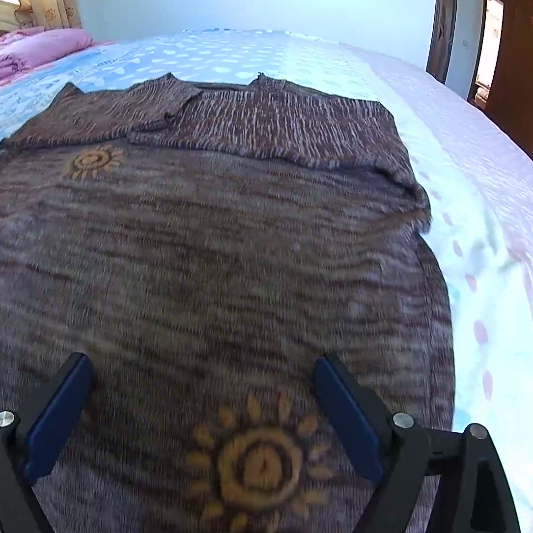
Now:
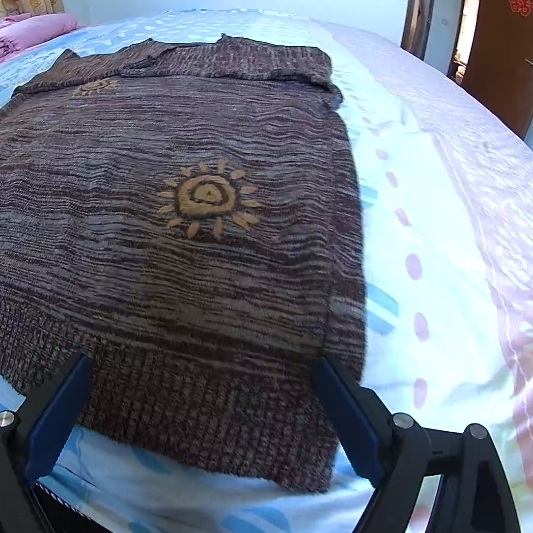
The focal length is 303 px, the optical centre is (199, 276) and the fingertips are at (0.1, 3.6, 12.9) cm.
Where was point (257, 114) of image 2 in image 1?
[332, 264]
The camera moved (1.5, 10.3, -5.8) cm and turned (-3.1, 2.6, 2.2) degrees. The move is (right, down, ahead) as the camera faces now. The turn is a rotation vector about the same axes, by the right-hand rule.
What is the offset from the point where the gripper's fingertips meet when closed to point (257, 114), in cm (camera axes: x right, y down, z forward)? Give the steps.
Same point in image 1: (332, 264)
Lens distortion: too large to triangulate
Depth by eye: about 19.6 cm
Right of the camera: about 4.2 cm
Down from the camera: about -11.8 cm
From the fingertips = (right, down, depth) - fingertips = (4.2, -11.8, 19.6) - (0.1, 3.6, 12.9) = (4.1, -15.4, 6.7) cm
Would closing now pinch that exact spot? no
